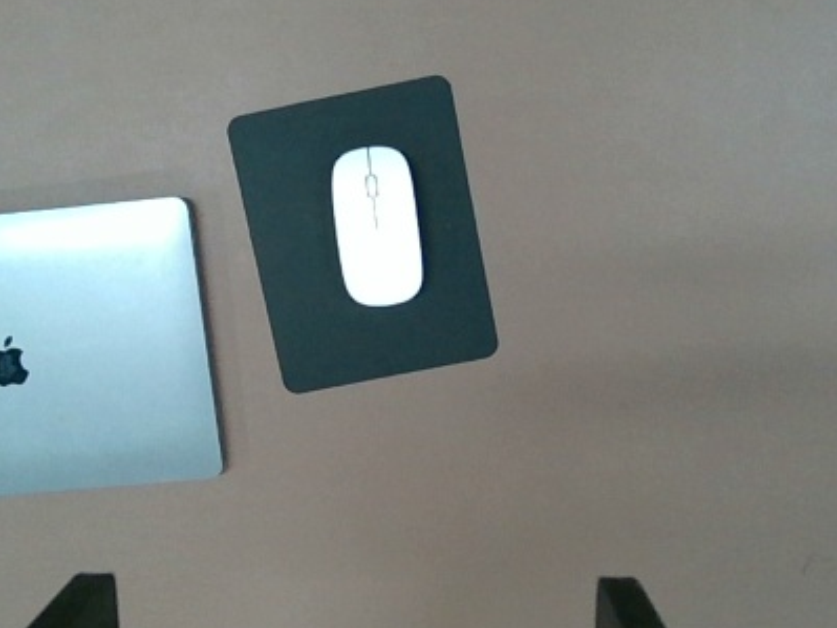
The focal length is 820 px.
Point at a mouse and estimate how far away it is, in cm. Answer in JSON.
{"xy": [380, 248], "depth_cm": 57.9}
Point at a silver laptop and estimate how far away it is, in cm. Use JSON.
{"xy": [19, 353], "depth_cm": 60.3}
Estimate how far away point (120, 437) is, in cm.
61.3
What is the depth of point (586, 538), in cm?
63.2
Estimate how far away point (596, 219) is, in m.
0.60
